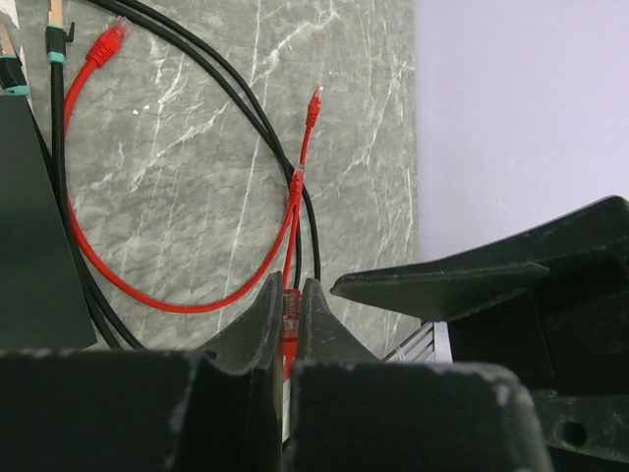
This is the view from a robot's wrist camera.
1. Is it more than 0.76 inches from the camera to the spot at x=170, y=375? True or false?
True.
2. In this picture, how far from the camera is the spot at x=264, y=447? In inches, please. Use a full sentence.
The camera is separated from the spot at x=264, y=447 by 2.7 inches.
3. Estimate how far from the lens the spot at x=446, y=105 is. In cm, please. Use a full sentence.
The z-distance from the camera to the spot at x=446, y=105 is 70.0 centimeters.
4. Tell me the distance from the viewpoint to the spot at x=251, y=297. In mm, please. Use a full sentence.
From the viewpoint of this photo, the spot at x=251, y=297 is 397 millimeters away.
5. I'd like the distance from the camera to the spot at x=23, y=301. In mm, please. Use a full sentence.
The depth of the spot at x=23, y=301 is 221 millimeters.
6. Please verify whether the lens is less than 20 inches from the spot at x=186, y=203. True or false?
True.
